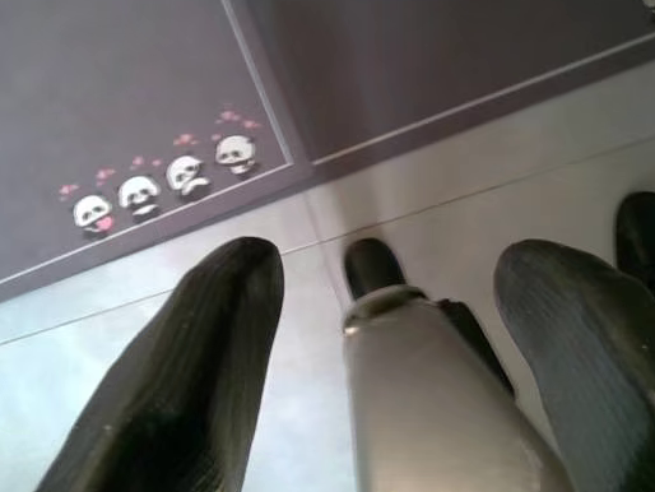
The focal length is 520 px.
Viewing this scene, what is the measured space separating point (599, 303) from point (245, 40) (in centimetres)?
60.9

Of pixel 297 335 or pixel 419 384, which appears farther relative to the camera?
pixel 297 335

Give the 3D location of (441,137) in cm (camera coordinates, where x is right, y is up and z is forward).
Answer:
(13.8, 13.5, 61.0)

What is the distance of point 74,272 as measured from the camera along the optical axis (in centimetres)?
67.9

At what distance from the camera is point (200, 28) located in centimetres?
60.6

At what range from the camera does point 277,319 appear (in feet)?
0.34

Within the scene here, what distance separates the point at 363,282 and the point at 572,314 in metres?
0.53

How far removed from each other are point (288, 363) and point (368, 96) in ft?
1.16

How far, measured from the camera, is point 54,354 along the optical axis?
70.4cm

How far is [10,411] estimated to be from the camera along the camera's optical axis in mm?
724

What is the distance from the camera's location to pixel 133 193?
0.65 metres

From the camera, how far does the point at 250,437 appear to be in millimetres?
85

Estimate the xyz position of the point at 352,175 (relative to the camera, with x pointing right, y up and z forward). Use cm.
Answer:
(3.0, 8.9, 62.5)

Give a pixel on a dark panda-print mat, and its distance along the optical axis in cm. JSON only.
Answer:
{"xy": [142, 73], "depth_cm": 62.3}

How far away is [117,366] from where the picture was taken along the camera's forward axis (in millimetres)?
67

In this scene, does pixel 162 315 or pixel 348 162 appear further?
pixel 348 162

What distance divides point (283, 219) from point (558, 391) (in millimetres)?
571

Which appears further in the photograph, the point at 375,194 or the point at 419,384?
the point at 375,194
